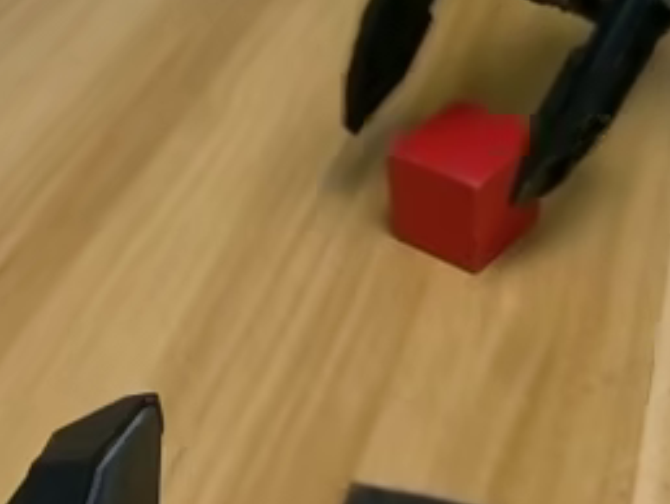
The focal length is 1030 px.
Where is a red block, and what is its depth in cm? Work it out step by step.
Pixel: (453, 167)
Edge pixels: (448, 111), (474, 270)
Apparent span = √((474 − 448)² + (270 − 111)²) = 161 px
Real span ≈ 5.9 cm
Distance from the camera = focal length × real span ÷ apparent span = 1030 × 5.9 ÷ 161 = 37.7 cm
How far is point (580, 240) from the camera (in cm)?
37.6
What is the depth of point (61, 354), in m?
0.360
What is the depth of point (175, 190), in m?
0.423
